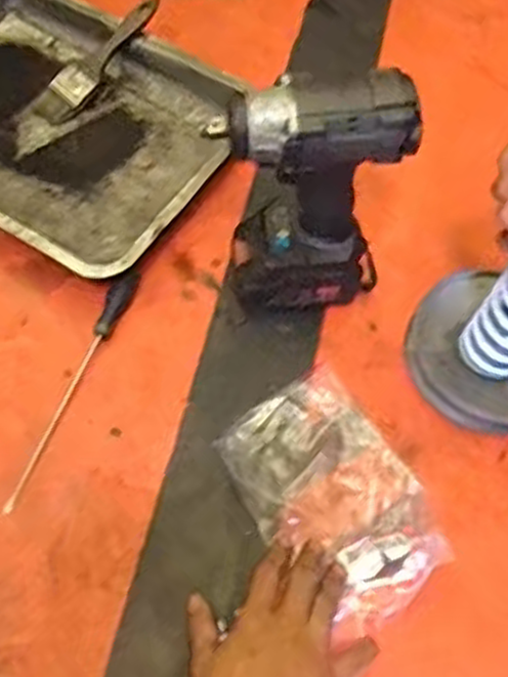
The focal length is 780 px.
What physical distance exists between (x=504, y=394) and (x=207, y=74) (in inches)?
17.85

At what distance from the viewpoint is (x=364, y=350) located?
2.411 feet

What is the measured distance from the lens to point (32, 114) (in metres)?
0.838

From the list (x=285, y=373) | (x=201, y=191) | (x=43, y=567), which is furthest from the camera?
(x=201, y=191)

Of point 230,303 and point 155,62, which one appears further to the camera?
point 155,62

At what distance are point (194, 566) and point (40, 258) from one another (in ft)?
1.062

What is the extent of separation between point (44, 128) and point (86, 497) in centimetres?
41.3

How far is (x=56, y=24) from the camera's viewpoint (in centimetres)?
88.6

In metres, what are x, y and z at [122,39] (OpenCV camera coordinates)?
(-0.148, -0.338, 0.840)

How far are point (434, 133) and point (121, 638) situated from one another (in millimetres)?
589

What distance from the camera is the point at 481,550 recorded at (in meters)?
0.674

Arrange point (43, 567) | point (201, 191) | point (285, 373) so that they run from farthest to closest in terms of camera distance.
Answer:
point (201, 191) > point (285, 373) > point (43, 567)

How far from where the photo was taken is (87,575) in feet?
2.071

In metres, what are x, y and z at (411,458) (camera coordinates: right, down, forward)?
(0.135, 0.102, 0.699)

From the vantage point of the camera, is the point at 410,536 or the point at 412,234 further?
the point at 412,234

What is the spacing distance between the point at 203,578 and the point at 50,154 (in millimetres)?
467

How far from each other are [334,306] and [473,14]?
0.460 m

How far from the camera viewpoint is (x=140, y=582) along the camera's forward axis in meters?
0.629

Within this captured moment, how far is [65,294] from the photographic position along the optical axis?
2.408 ft

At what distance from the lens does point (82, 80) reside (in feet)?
2.773

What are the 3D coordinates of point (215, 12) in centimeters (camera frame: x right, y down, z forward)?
(-4.7, -40.0, 91.9)

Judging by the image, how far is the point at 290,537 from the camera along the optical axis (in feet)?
2.131

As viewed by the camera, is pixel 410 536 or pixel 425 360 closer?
pixel 410 536
